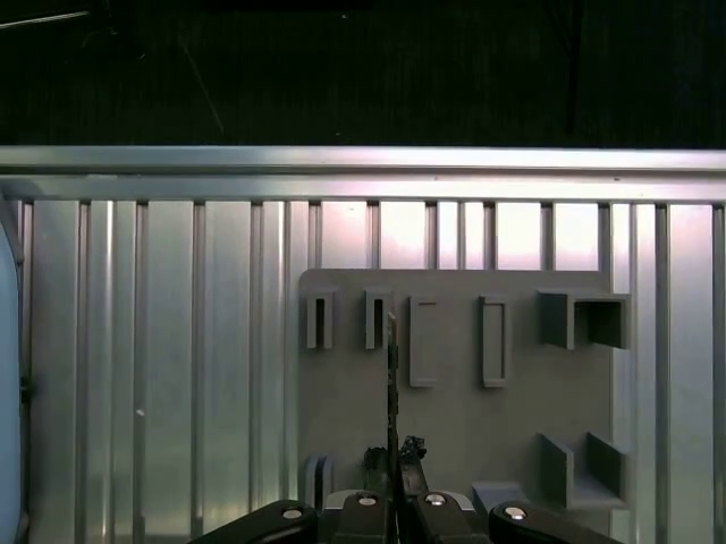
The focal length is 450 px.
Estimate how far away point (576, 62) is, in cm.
103.4
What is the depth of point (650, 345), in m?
0.305
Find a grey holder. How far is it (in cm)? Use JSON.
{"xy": [596, 486], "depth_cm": 27.4}
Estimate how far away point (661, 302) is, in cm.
30.6
